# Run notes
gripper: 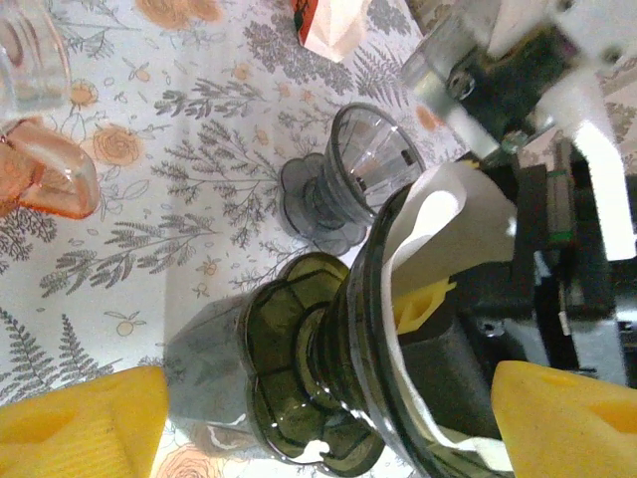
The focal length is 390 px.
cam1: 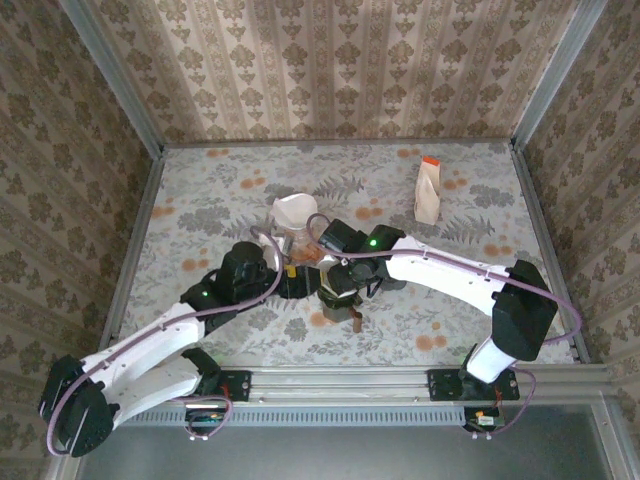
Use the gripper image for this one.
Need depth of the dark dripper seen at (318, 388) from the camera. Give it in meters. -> 0.161
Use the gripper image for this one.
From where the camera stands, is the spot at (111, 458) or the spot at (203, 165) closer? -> spot at (111, 458)
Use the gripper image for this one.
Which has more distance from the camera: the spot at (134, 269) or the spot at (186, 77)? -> spot at (186, 77)
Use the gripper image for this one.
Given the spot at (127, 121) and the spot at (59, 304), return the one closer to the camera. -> spot at (59, 304)
